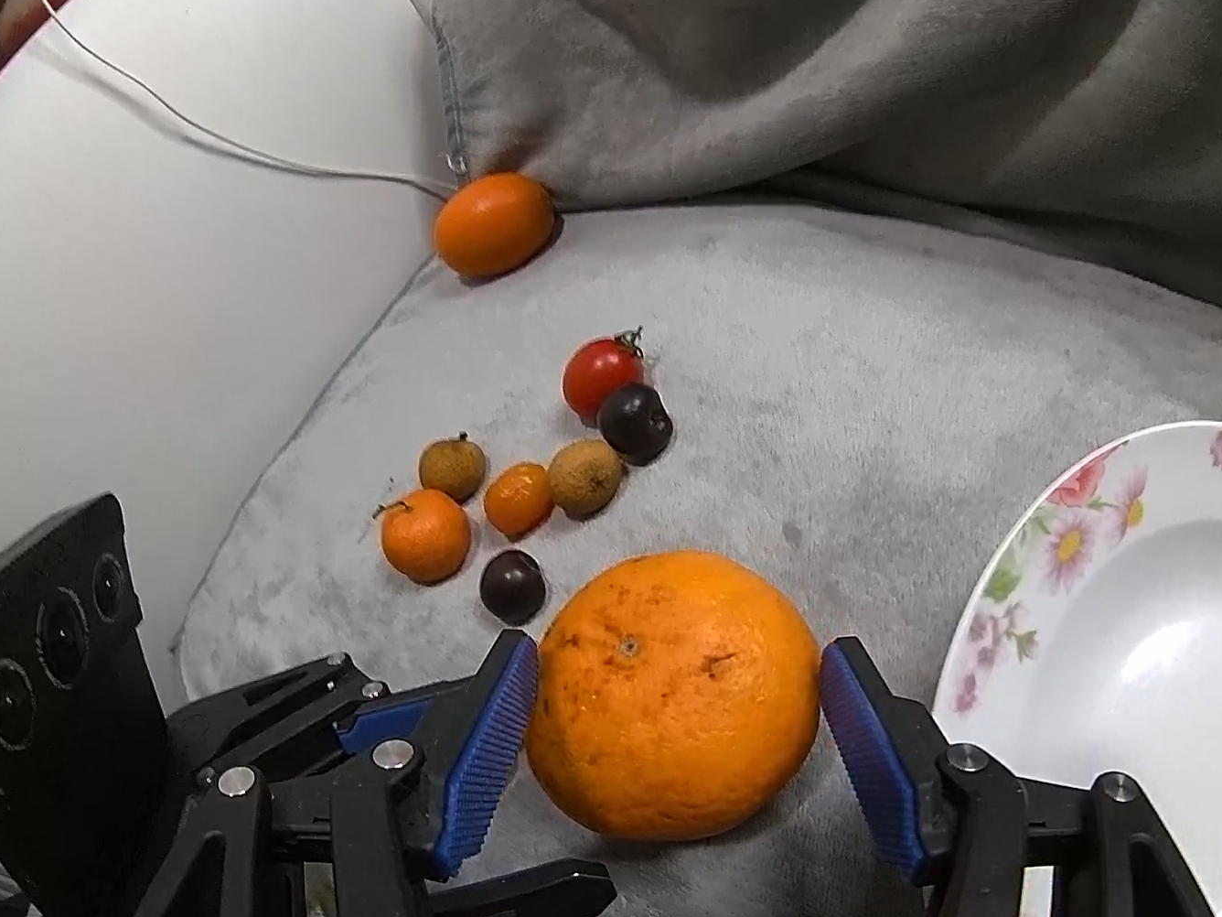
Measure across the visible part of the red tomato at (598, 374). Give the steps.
Actual span ~ 3.7 cm
Edges: (567, 402), (638, 340)
Span in the image = sqrt((638 - 567)**2 + (402 - 340)**2) = 94 px
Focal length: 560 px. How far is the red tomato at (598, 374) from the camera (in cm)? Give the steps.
Depth = focal length * actual span / span in the image = 560 * 3.7 / 94 = 22.0 cm
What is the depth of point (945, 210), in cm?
21.8
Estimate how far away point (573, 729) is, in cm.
11.0
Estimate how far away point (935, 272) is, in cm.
20.5
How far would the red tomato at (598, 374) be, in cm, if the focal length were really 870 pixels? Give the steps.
Depth = focal length * actual span / span in the image = 870 * 3.7 / 94 = 34.2 cm
